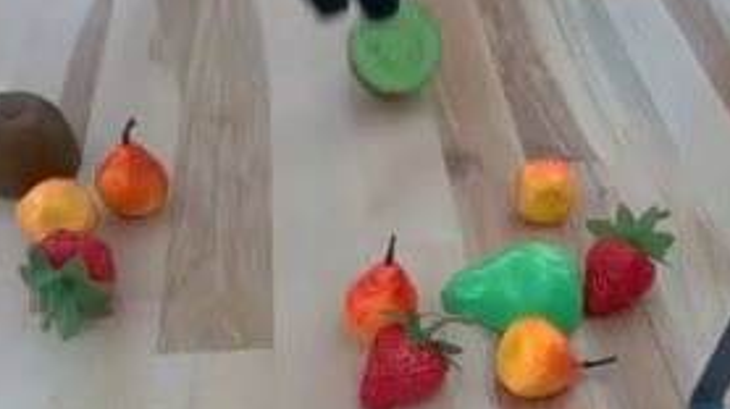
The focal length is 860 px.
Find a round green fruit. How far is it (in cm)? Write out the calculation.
Pixel: (397, 51)
Edge pixels: (356, 71), (439, 32)
Size in pixels = √((439 - 356)² + (71 - 32)²) = 92 px
Actual size ≈ 5.1 cm
Distance from the camera = focal length · actual size / size in pixels = 860 · 5.1 / 92 = 47.7 cm
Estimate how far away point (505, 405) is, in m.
0.344
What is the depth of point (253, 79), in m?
0.470
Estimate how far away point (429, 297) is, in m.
0.378
